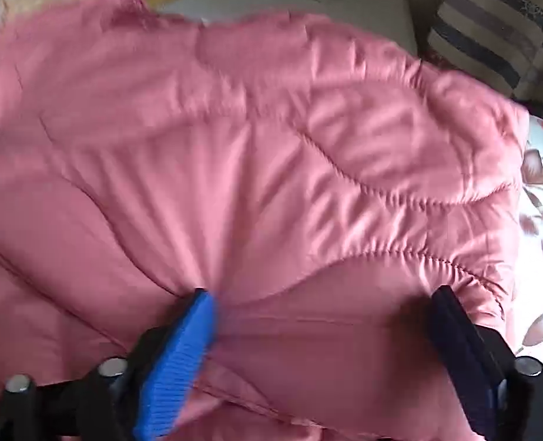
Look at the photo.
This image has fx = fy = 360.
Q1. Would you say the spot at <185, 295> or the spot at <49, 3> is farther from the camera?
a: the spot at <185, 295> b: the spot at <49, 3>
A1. b

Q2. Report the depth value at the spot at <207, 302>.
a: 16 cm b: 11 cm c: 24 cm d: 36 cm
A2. b

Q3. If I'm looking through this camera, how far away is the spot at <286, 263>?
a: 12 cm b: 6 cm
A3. a

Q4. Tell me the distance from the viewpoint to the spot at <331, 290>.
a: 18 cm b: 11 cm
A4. b

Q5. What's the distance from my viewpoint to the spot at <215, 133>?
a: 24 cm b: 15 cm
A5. b

